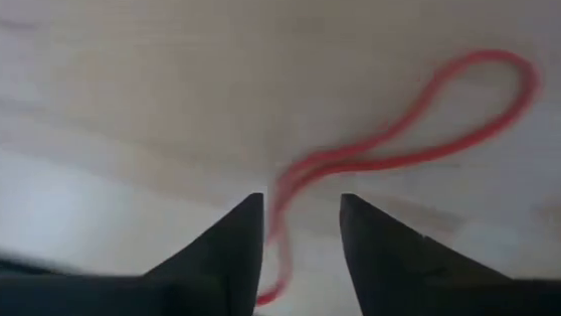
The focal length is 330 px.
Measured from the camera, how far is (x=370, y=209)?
8.7 centimetres

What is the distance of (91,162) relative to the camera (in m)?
0.131

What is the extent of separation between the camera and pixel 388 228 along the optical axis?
77mm

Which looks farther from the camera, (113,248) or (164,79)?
(113,248)

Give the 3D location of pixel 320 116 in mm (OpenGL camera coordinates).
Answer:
(13, 14, -109)

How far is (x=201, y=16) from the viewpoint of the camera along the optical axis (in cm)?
9.4

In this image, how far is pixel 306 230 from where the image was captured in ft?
0.461

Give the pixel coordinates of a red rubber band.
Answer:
(411, 145)

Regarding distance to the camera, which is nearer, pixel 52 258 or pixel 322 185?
pixel 322 185

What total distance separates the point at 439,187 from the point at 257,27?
85 mm

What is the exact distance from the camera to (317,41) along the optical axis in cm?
9.5

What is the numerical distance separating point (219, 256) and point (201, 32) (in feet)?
0.221

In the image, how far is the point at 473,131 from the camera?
0.106 meters

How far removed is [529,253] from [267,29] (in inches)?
5.32

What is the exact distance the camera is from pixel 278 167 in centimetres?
12.3

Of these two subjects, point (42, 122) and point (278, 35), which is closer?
point (278, 35)

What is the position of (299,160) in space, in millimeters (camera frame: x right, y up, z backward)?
(7, -1, -120)

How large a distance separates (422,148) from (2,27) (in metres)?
0.144
